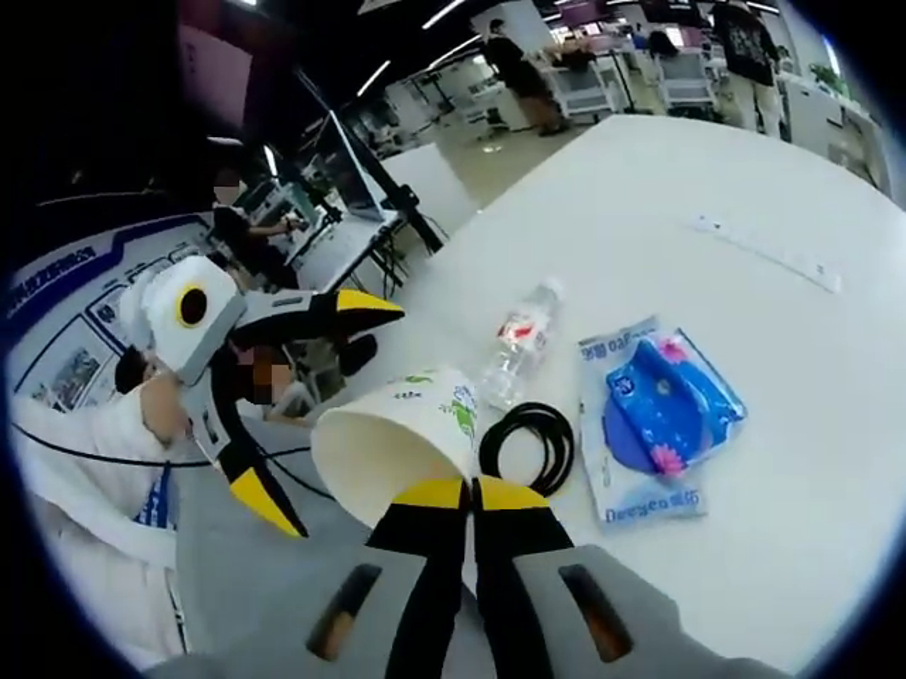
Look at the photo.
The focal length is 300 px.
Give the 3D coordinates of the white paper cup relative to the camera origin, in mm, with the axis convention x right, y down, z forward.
(-41, 53, 117)
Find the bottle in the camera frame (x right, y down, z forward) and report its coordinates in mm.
(65, -10, 335)
